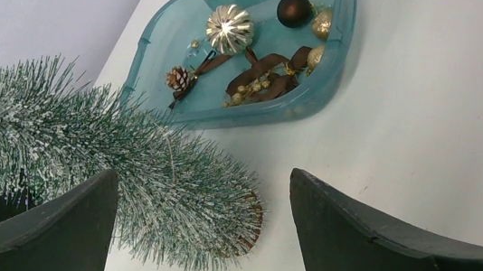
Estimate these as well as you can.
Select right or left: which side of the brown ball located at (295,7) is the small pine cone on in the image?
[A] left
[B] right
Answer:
[A]
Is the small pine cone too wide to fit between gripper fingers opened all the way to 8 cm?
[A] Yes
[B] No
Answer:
[B]
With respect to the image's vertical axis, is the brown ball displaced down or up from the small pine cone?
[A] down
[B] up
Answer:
[B]
